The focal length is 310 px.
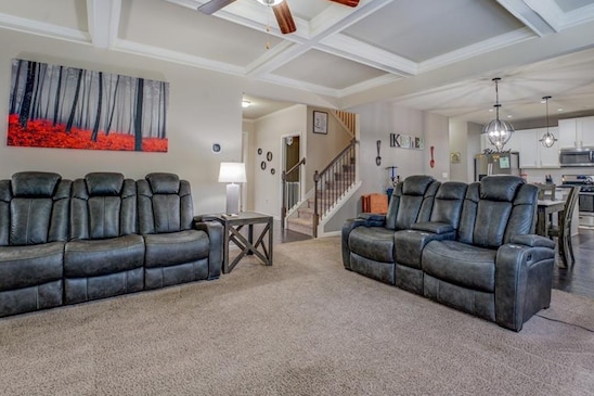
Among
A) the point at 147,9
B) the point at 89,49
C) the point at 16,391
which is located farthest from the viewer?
the point at 89,49

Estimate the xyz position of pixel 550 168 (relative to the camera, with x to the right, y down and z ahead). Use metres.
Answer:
(7.04, -0.82, 8.41)

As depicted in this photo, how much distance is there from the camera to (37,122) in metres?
3.52

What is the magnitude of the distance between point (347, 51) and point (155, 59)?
8.43 feet

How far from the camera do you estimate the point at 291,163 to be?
8.38 m

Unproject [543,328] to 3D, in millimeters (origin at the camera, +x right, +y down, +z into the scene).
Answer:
(1912, 1003, 2387)

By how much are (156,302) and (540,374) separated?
2.93 metres

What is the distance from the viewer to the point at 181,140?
442cm

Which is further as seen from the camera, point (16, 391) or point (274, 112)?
point (274, 112)

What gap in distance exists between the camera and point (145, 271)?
314 centimetres

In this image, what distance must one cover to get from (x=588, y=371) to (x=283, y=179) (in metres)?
6.05

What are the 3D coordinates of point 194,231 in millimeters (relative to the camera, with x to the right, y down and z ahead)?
(-1152, 373, 3578)

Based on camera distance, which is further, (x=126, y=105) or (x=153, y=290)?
(x=126, y=105)

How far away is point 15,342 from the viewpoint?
2242mm

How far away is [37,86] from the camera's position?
3490 mm

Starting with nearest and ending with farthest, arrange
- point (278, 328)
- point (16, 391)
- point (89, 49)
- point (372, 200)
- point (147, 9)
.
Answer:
point (16, 391) < point (278, 328) < point (147, 9) < point (89, 49) < point (372, 200)

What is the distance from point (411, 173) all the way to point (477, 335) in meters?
5.76

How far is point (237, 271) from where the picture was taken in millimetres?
3863

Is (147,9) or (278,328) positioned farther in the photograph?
(147,9)

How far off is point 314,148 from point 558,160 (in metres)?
6.47

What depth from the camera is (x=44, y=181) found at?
3.23 meters

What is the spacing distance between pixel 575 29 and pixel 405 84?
83.8 inches

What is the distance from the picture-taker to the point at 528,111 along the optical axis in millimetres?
7631
